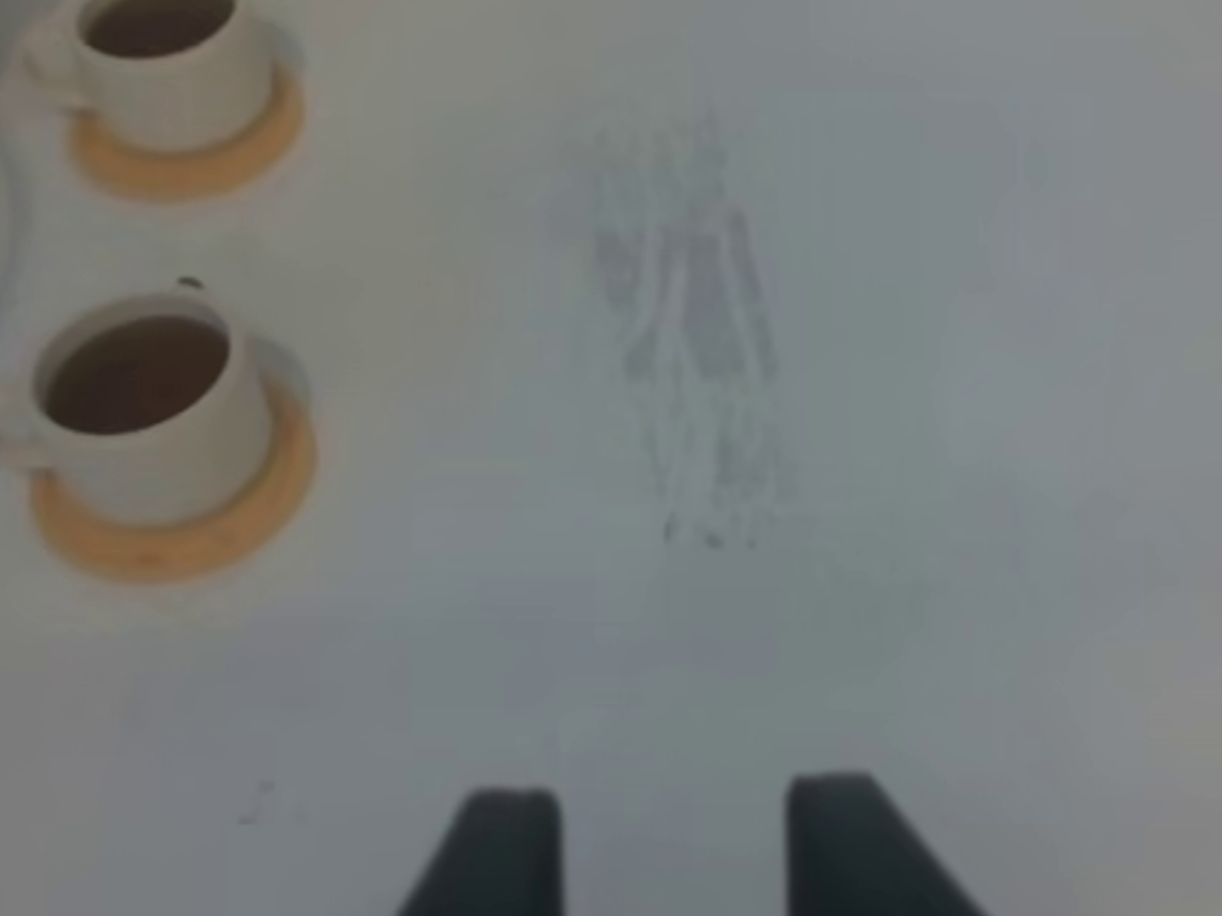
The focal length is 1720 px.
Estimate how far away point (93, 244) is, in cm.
50.4
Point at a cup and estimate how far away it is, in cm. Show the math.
Pixel: (141, 405)
Endpoints: (67, 329), (210, 512)
Apparent span = sqrt((210 - 67)^2 + (512 - 329)^2) = 232 px
True span ≈ 5.8 cm
Depth = focal length * true span / apparent span = 1720 * 5.8 / 232 = 43.0 cm
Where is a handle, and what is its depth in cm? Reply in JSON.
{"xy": [1, 425], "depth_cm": 42.5}
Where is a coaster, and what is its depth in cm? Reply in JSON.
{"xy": [101, 548], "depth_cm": 42.4}
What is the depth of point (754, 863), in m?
0.359
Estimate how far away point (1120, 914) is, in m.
0.346
